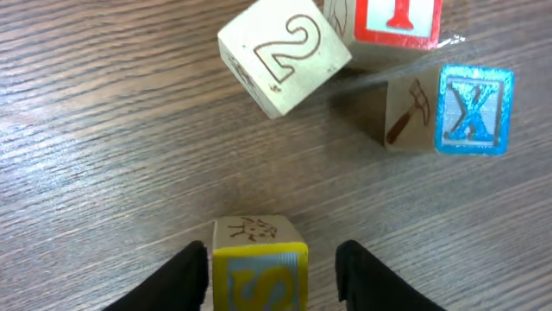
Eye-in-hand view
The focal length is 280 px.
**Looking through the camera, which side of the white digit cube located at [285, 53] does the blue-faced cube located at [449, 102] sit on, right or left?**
right

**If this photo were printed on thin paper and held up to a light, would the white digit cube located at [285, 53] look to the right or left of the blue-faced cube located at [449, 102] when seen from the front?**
left

